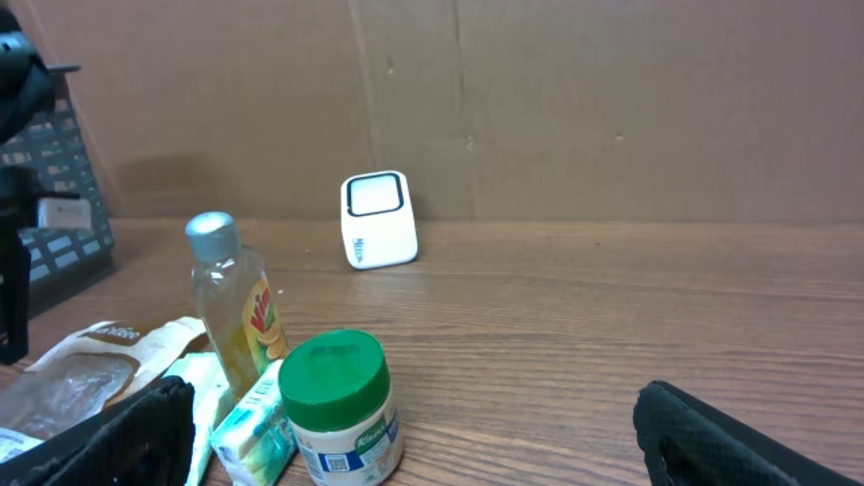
Q: Camera distance of the jar? In cm, please.
A: 26.3
Q: How far across, left or right, is the jar from the jaws? In cm, please. Count right as positive.
A: -5.7
